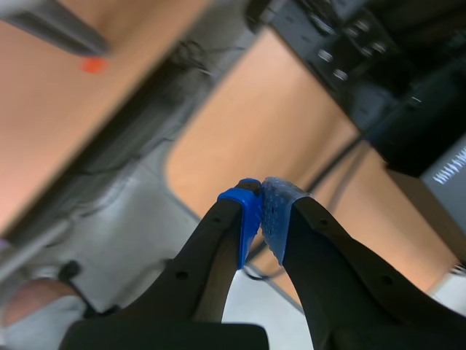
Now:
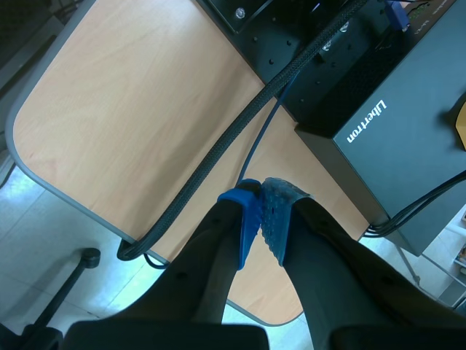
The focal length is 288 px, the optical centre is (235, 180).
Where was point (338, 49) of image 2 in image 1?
[427, 97]
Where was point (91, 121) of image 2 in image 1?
[218, 157]
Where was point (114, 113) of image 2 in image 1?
[235, 152]
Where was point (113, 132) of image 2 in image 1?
[232, 166]
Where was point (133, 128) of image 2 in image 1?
[247, 163]
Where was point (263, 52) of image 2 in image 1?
[357, 103]
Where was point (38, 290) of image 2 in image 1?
[129, 292]
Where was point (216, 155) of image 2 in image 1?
[314, 188]
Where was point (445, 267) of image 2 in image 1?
out of view
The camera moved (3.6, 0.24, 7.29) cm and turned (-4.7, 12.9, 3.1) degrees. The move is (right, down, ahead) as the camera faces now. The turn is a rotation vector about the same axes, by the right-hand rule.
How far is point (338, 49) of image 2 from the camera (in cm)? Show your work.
Same point in image 1: (427, 97)
Lens distortion: small
Corrected for the turn = (427, 97) rotated by (4.7, -12.9, -3.1) degrees = (343, 74)
Disparity in y = 74 - 49 = 25 px
Pixels from centre = 74 - 180 = -106 px
Depth = (focal length * move down - pixels from centre * move ahead) / disparity = (288 * 0.24 - (-106) * 7.29) / 25 = (69.12 - (-772.74)) / 25 = 841.86 / 25 = 33.7 cm
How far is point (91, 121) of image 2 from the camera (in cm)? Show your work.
Same point in image 1: (218, 157)
Lens distortion: small
Corrected for the turn = (218, 157) rotated by (4.7, -12.9, -3.1) degrees = (148, 134)
Disparity in x = 148 - 91 = 57 px
Pixels from centre = 148 - 235 = -87 px
Depth = (focal length * move right - pixels from centre * move ahead) / disparity = (288 * 3.6 - (-87) * 7.29) / 57 = (1036.8 - (-634.23)) / 57 = 1671.03 / 57 = 29.3 cm
